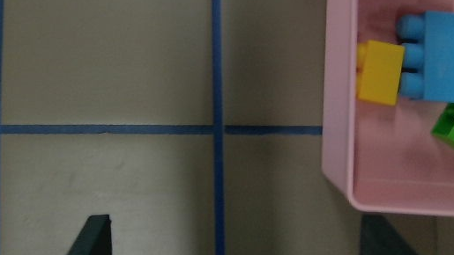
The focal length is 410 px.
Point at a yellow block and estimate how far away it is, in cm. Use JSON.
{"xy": [379, 59], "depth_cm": 41.8}
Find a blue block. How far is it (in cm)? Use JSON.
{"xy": [432, 32], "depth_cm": 42.1}
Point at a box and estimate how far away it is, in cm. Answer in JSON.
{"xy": [383, 158], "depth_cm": 44.4}
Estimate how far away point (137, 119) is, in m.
0.444
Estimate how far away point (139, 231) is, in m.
0.437
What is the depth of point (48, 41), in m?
0.447
